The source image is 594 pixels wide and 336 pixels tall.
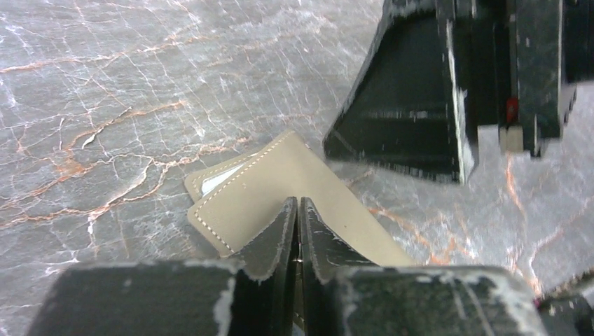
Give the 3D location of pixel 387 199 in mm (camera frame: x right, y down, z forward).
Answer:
(53, 19, 187)

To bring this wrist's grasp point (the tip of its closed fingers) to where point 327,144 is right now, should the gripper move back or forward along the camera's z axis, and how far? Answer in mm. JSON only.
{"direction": "forward", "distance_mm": 25}

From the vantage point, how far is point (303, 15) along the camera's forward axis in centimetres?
25.3

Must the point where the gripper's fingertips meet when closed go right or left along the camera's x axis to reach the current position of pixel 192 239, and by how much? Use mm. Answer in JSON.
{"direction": "left", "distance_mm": 50}

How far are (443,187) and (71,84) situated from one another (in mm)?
233

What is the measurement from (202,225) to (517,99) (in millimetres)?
135

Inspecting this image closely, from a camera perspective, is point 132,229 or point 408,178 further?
point 408,178

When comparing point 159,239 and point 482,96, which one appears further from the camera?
point 159,239

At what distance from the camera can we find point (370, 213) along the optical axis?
0.584 ft

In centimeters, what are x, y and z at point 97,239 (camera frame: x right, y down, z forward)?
(-9.0, 3.1, 13.1)

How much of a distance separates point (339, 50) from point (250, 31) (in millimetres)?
72

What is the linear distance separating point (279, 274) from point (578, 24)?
112 mm

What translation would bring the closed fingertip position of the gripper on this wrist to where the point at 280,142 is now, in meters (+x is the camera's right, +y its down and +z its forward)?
(-0.010, -0.033, 0.021)

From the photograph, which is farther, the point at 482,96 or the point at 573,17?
the point at 482,96

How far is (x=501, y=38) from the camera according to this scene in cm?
10.0

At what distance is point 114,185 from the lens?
144 millimetres

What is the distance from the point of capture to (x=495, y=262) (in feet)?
0.61

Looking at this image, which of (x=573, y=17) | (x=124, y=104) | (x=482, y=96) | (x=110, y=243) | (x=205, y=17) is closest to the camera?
(x=573, y=17)

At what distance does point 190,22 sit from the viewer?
0.694 feet

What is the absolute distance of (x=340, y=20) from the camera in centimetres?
26.6

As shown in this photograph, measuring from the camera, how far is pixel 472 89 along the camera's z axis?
0.11m

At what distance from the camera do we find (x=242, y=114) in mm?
186

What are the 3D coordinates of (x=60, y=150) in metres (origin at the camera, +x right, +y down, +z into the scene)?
(-0.116, -0.009, 0.145)

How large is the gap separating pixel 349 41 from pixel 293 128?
0.368 feet

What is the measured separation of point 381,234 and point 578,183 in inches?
8.06

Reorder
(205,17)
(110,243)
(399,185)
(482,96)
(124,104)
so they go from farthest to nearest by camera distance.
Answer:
(205,17) > (399,185) > (124,104) > (110,243) > (482,96)

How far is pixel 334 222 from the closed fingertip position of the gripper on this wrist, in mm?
30
